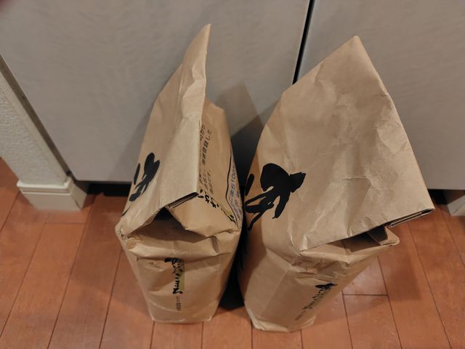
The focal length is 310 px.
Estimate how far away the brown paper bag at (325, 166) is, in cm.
41.0
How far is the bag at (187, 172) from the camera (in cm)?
40.5
